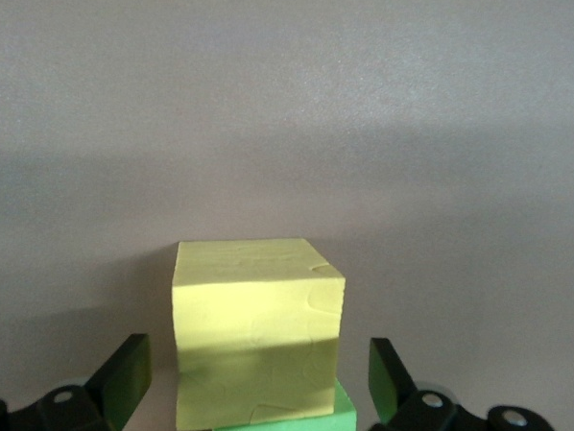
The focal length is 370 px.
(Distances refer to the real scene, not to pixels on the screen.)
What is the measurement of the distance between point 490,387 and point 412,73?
0.677 feet

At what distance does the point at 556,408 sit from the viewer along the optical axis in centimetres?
26.2

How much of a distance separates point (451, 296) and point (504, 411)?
0.424ft

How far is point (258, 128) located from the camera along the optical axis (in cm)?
17.8

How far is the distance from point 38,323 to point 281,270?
0.124m

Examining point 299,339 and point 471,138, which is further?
point 471,138

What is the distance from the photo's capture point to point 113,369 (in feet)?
0.396

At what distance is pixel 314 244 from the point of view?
0.196 meters

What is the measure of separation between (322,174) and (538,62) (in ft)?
0.445

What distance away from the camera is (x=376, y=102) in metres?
0.188

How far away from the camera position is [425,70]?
0.623ft

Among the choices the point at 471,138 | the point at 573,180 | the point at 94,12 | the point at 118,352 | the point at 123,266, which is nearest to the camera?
the point at 118,352

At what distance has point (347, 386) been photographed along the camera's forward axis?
0.220 meters

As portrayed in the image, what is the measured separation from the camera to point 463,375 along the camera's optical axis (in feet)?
0.778

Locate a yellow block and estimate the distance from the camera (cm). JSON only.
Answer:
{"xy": [258, 343], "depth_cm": 13.1}

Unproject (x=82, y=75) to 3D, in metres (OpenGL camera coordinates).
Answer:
(-0.087, 0.060, -0.157)

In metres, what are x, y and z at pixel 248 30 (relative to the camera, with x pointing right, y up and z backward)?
(-0.018, 0.084, -0.167)

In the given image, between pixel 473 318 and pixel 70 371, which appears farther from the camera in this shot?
pixel 473 318

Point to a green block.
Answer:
(285, 430)
